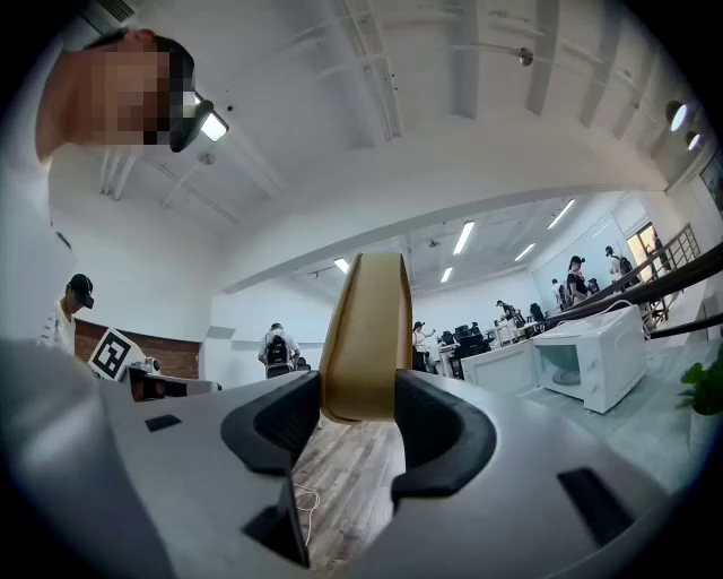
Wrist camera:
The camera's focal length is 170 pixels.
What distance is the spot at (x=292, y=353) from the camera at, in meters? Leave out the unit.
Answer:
2.395
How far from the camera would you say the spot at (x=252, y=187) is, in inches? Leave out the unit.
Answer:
79.6
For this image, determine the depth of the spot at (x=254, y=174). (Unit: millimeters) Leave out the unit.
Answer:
1793
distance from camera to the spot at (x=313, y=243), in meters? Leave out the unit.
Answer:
1.721
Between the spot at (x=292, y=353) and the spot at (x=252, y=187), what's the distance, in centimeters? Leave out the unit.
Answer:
251.3
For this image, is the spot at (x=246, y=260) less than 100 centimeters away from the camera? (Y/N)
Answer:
N
